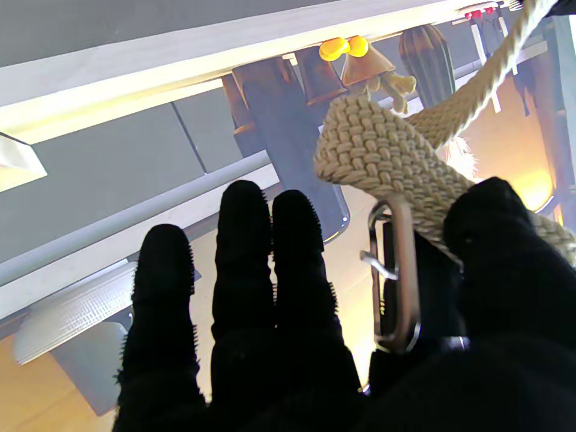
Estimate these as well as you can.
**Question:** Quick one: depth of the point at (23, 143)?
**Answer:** The point at (23, 143) sits about 31.1 centimetres away.

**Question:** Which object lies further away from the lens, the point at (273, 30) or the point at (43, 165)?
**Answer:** The point at (273, 30).

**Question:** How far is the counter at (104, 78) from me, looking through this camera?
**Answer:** It's roughly 33.9 centimetres from the lens.

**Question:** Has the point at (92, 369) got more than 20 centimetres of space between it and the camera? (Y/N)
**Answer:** Y

